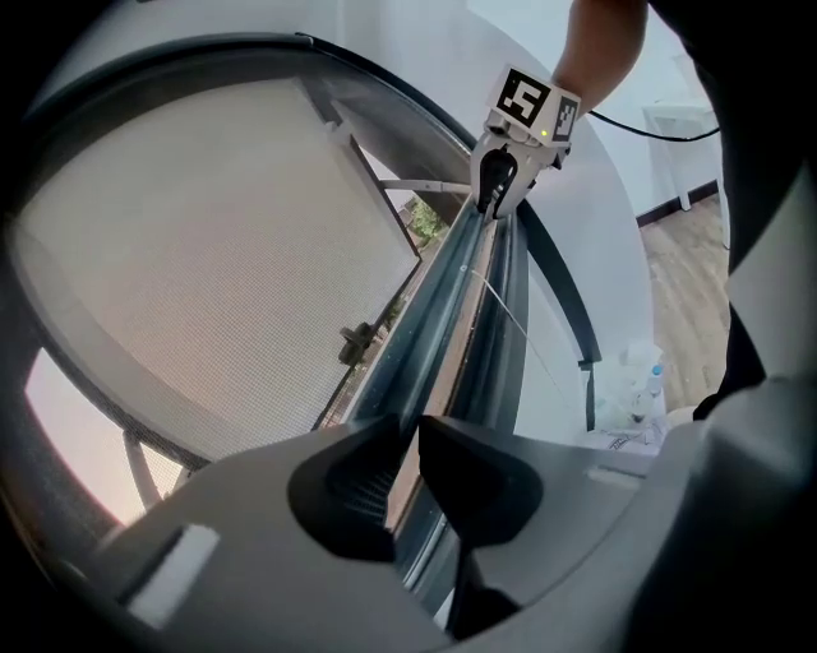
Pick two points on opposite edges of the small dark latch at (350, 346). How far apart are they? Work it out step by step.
True span ≈ 11.7 cm
Endpoints: (342, 363), (362, 323)
Span in the image = sqrt((362 - 342)^2 + (363 - 323)^2) = 45 px
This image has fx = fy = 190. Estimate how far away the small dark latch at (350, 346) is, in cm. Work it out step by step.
Depth = focal length * true span / span in the image = 190 * 11.7 / 45 = 49.4 cm
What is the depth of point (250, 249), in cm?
30.1
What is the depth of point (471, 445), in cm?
6.4
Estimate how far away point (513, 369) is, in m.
0.197
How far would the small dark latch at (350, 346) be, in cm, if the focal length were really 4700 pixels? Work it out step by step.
Depth = focal length * true span / span in the image = 4700 * 11.7 / 45 = 1222.0 cm
